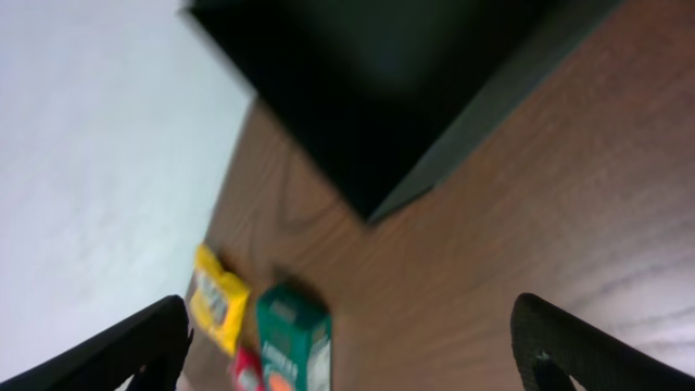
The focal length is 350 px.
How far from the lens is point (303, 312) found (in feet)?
1.208

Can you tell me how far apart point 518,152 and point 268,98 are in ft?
0.501

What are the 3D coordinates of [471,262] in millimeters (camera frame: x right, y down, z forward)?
(89, 48, 244)

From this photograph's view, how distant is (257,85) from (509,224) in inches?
7.11

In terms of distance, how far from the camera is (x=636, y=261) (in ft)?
0.593

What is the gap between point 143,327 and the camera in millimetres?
78

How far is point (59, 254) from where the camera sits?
39.8 cm

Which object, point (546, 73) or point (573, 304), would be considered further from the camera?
point (573, 304)

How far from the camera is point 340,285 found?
34.5 centimetres

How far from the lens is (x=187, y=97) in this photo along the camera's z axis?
1.056 ft

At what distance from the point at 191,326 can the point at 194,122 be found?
0.500 metres

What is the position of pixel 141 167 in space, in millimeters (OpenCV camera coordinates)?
(-210, -27, 363)

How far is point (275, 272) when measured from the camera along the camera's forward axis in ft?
1.374

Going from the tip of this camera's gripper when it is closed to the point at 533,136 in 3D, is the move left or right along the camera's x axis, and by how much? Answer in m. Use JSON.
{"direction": "right", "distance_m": 0.105}

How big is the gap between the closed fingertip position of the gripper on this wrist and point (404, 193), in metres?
0.109

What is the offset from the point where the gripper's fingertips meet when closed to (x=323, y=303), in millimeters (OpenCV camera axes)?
(-22, 82, 280)

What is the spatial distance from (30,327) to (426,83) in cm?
61.6

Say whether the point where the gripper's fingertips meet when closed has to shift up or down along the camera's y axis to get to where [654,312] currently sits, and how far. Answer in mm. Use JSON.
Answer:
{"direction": "down", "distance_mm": 27}

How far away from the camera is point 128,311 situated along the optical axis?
2.040 feet

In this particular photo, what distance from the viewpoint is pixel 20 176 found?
29.0 cm

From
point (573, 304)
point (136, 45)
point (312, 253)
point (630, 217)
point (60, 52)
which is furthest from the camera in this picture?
point (312, 253)

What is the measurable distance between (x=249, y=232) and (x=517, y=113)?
33.1 cm

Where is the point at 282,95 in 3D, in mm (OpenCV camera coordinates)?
(-40, -64, 228)

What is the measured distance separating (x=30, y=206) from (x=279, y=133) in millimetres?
238

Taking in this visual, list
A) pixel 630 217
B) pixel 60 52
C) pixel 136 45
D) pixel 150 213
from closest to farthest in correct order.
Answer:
1. pixel 630 217
2. pixel 60 52
3. pixel 136 45
4. pixel 150 213

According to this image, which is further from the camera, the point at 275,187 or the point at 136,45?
the point at 275,187

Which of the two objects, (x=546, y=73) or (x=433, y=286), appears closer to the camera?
(x=546, y=73)
